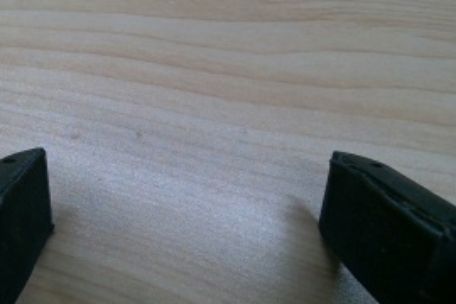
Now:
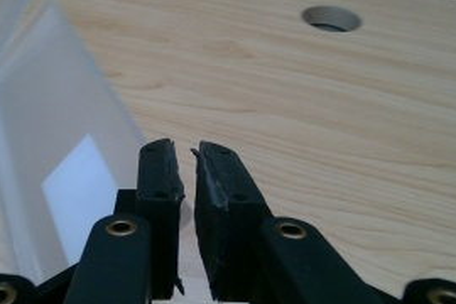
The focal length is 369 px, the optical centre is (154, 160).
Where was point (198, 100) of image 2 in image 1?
out of view
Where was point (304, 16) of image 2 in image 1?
out of view
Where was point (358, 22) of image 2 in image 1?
out of view
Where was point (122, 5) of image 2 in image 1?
out of view
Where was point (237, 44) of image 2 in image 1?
out of view
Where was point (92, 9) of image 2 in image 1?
out of view
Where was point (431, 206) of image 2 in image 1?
out of view
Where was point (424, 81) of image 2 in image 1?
out of view
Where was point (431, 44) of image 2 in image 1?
out of view
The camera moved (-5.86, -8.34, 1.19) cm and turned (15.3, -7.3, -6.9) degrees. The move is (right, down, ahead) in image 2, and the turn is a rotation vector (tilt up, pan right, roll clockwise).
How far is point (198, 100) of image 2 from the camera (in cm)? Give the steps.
Same point in image 1: out of view, so can't triangulate
Depth ≈ 24.1 cm
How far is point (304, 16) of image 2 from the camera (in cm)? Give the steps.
Same point in image 1: out of view, so can't triangulate
Depth ≈ 32.7 cm
